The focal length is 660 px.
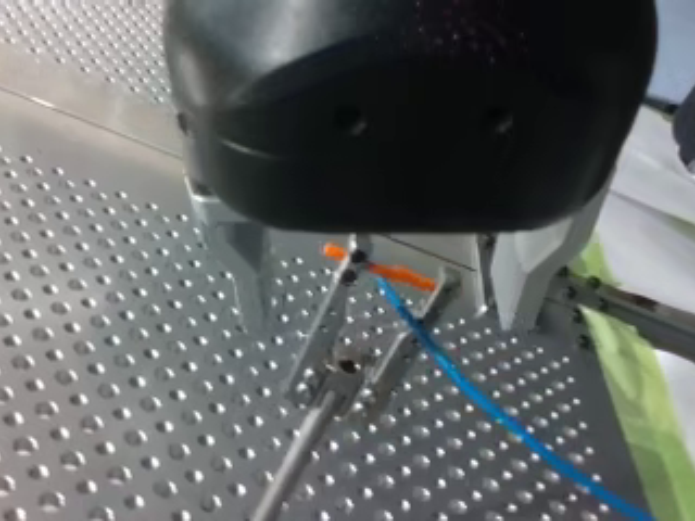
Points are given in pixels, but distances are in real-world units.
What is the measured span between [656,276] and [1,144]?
55.5 cm

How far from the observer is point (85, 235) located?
38.2 cm

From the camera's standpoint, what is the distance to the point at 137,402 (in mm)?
308

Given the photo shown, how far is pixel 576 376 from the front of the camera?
0.454m

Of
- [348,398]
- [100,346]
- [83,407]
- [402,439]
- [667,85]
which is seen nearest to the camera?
[348,398]

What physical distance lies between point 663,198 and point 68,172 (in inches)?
26.45

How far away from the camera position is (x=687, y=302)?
0.609 meters

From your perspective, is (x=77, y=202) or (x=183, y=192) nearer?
(x=77, y=202)

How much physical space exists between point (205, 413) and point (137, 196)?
17.3 centimetres

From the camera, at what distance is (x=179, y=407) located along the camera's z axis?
314 mm

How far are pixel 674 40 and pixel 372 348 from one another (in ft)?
3.353

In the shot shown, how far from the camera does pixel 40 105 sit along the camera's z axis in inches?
18.38

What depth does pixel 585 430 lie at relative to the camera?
0.413m

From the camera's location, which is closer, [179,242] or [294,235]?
[179,242]

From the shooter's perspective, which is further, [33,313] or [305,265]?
[305,265]

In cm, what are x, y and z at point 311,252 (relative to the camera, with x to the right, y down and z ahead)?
(-2.5, -0.5, 45.2)

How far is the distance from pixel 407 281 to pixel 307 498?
0.532ft

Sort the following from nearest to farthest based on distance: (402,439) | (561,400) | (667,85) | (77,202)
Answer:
(402,439) < (77,202) < (561,400) < (667,85)

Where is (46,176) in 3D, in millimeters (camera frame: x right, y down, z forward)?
(-186, -52, 408)

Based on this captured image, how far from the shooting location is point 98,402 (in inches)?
11.81

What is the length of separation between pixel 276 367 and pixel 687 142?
3.119 ft

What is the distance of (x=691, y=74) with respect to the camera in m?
1.147

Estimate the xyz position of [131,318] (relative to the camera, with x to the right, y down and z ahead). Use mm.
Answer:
(-115, 31, 348)
